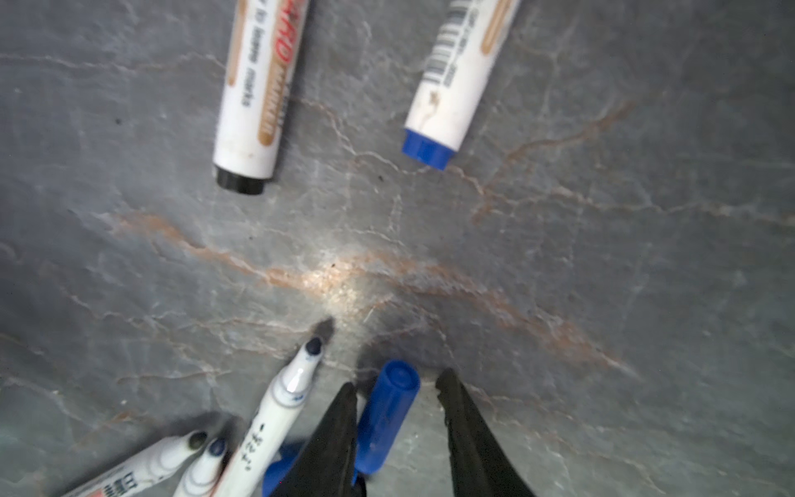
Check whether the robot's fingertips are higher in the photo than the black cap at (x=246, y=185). No.
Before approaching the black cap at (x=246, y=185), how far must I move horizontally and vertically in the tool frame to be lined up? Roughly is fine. Left 4 centimetres, up 7 centimetres.
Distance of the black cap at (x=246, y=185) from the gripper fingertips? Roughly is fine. About 8 centimetres.
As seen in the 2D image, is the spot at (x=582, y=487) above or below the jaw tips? Below.
